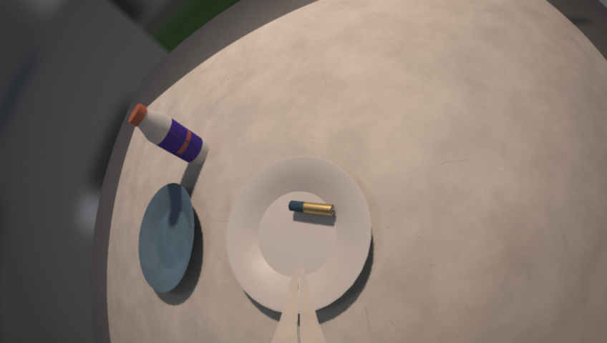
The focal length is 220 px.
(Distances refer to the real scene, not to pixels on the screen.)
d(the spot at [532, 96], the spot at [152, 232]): 589 millimeters
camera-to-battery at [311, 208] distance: 204 millimeters
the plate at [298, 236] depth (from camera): 213 millimeters
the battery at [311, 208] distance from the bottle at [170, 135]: 221 millimeters
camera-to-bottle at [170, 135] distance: 270 millimeters
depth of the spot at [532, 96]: 149 millimeters
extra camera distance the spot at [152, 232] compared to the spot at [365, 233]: 144 millimeters
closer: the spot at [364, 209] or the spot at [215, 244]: the spot at [364, 209]
